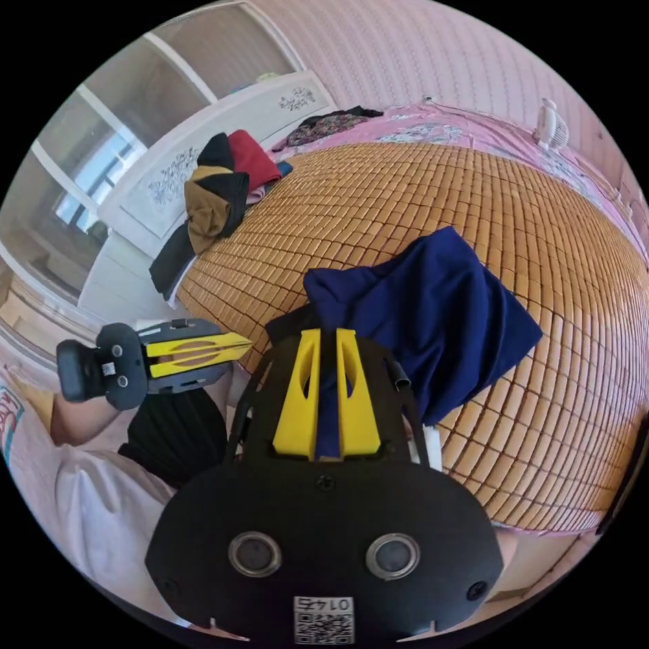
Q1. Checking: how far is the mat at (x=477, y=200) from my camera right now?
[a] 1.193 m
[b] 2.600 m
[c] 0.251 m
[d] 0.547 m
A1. [c]

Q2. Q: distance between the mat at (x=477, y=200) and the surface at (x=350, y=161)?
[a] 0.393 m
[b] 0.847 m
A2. [a]

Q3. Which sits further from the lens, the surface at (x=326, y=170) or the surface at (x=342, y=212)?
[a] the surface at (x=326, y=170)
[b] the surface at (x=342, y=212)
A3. [a]

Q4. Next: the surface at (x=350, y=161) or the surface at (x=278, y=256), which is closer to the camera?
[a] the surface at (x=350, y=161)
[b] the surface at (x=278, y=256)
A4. [b]

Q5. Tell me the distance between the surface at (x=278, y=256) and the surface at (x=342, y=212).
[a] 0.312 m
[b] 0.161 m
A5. [b]

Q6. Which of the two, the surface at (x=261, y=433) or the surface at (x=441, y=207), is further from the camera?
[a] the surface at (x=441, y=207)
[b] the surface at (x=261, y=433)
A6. [a]

